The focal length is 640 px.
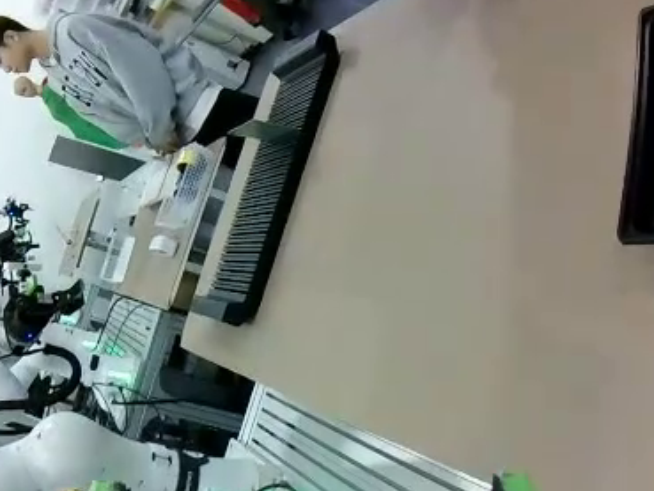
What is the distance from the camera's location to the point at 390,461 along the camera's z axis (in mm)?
784

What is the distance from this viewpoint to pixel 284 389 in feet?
2.533

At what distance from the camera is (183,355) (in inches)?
86.38

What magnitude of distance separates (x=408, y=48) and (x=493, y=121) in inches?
9.89

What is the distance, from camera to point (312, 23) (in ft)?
13.277

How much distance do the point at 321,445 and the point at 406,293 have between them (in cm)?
41.0

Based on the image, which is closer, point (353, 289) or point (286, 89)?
point (353, 289)

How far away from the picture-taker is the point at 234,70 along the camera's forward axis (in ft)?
16.991

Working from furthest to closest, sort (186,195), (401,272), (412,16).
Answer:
(186,195), (412,16), (401,272)

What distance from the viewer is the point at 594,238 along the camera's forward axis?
0.444 metres

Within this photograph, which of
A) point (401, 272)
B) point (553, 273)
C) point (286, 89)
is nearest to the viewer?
point (553, 273)

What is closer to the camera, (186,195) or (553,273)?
(553,273)

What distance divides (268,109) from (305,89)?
0.700 feet

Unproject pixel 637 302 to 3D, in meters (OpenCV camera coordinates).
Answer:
(0.207, 0.034, 0.389)

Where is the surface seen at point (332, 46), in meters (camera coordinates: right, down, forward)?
(0.011, -0.316, 0.983)

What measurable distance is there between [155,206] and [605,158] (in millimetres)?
2463

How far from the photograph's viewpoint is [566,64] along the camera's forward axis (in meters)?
0.533

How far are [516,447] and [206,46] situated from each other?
16.673 feet

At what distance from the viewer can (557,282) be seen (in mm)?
460

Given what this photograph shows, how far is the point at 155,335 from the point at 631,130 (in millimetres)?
1894

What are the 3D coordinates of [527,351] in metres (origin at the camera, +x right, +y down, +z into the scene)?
(0.152, 0.078, 0.461)

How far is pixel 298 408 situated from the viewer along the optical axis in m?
1.032
